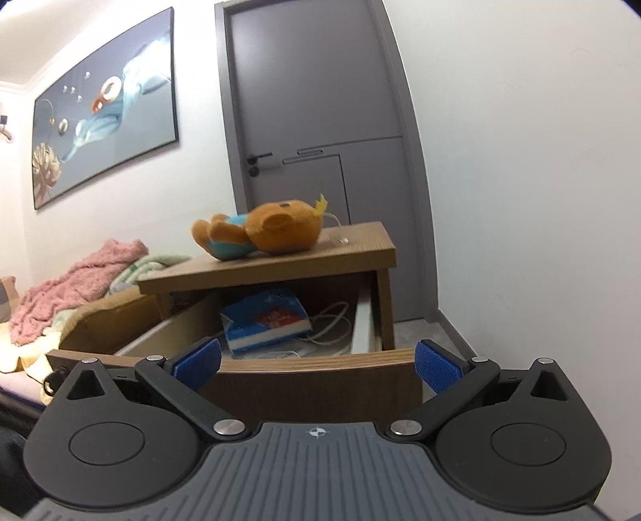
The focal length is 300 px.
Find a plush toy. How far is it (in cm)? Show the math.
Position in the image: (288, 227)
Edges: (257, 206), (264, 252)
Size in pixels = √((264 − 257)² + (252 − 206)²) = 47 px
Actual size ≈ 6.4 cm
Depth = focal length × actual size / size in pixels = 300 × 6.4 / 47 = 40.9 cm
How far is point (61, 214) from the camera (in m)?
1.491
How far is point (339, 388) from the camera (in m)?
0.161
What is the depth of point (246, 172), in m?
1.394
